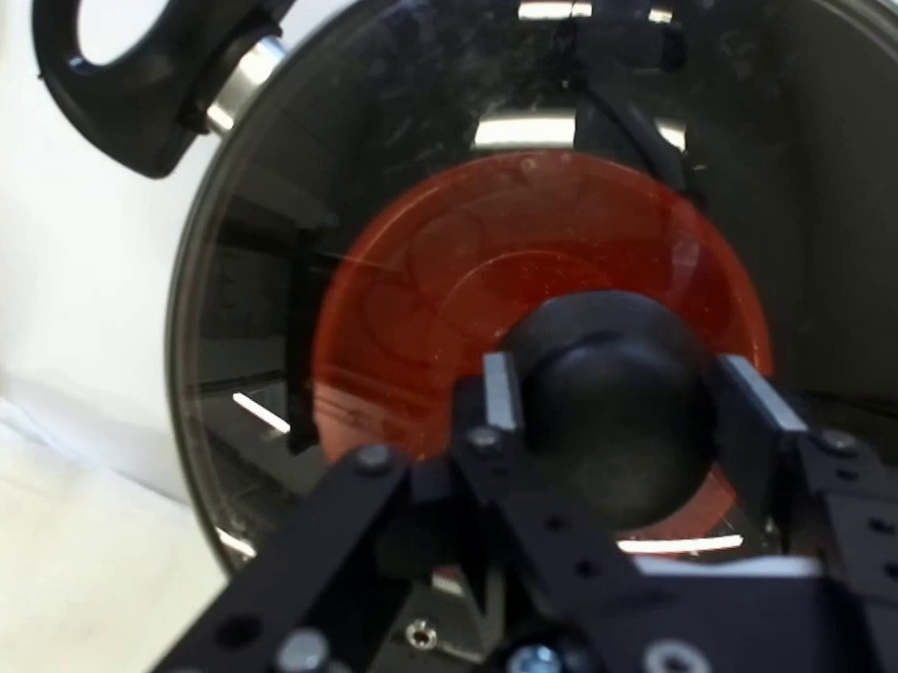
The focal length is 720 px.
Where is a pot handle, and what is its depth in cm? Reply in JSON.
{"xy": [154, 75], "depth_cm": 19.9}
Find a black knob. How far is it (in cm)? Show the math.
Location: (615, 409)
Edges: (593, 291), (644, 527)
Size in the image = √((644 − 593)² + (527 − 291)²) = 241 px
Actual size ≈ 5.4 cm
Distance from the camera = focal length × actual size / size in the image = 720 × 5.4 / 241 = 16.1 cm
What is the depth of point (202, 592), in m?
0.305
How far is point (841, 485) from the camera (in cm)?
11.2
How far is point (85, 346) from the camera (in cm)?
32.2
